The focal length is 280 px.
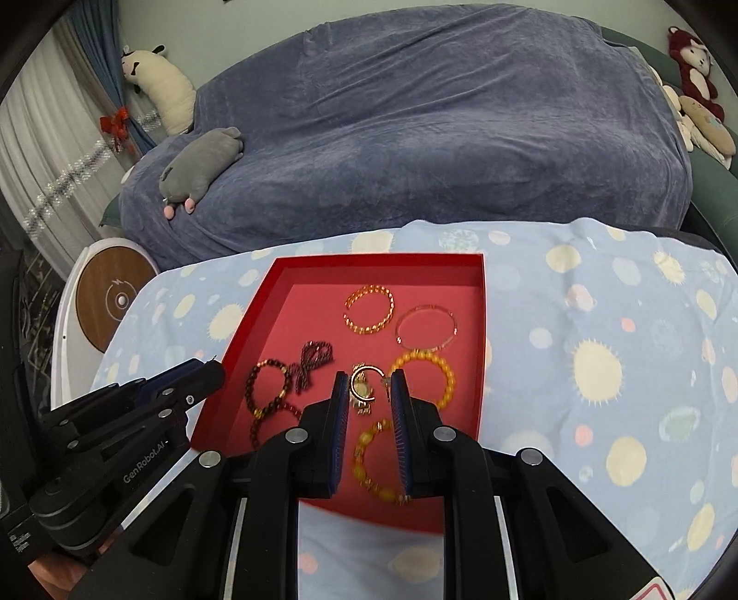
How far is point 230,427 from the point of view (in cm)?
25.8

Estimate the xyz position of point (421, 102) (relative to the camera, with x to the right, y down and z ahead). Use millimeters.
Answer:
(180, -734, 804)

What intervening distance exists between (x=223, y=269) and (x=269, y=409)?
30.2 centimetres

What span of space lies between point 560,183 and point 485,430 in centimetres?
73.4

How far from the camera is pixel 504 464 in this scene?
0.228 feet

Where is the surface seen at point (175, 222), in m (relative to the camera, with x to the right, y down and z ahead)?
(-0.766, -0.348, 0.896)

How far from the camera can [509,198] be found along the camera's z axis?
26.47 inches

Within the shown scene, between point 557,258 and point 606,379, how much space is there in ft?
0.521

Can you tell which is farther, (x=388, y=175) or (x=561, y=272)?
(x=388, y=175)

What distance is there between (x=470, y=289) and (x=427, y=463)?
0.248 m

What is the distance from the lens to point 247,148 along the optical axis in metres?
1.075

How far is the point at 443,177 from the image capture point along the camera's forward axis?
677 millimetres

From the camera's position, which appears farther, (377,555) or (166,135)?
(166,135)

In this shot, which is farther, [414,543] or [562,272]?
[562,272]

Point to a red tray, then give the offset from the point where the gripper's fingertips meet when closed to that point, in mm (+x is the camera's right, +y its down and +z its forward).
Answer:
(369, 259), offset (-2, -91, 171)

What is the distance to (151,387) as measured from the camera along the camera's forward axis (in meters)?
0.123

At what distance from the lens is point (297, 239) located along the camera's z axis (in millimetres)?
877

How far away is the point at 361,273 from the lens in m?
0.321
